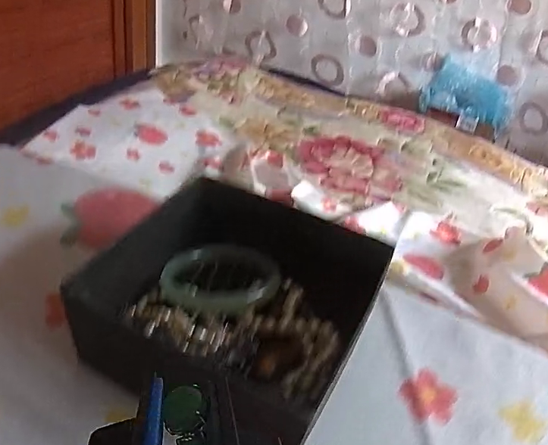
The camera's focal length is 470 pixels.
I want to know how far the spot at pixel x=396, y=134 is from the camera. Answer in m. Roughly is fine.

1.23 metres

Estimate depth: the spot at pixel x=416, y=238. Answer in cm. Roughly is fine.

85 centimetres

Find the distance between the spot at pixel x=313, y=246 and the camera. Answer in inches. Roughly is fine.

11 inches

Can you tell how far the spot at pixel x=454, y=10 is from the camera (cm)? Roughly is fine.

170 centimetres

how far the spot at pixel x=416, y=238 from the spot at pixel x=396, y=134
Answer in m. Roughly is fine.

0.47 metres

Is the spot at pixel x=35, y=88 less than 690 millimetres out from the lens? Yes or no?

No

